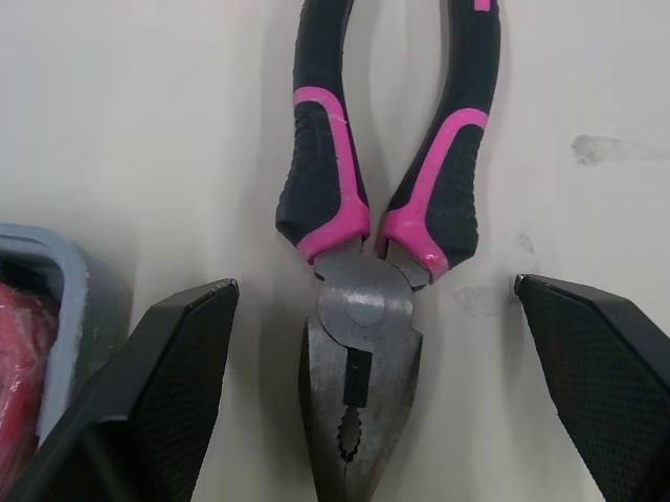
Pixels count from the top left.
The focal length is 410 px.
Compute the depth of the pliers at pixel (x=361, y=313) in camera coordinates. Use a full sentence. Looking through the camera, the pliers at pixel (x=361, y=313) is about 90 millimetres away.
If I'm looking through this camera, how far away is the spot at (x=520, y=84)? Use a full sentence. The spot at (x=520, y=84) sits 127 millimetres from the camera.
what's the real distance the pliers at pixel (x=361, y=313) to the spot at (x=489, y=327)
Use a full sentence. The straight-line distance between the pliers at pixel (x=361, y=313) and the spot at (x=489, y=327) is 39 millimetres.
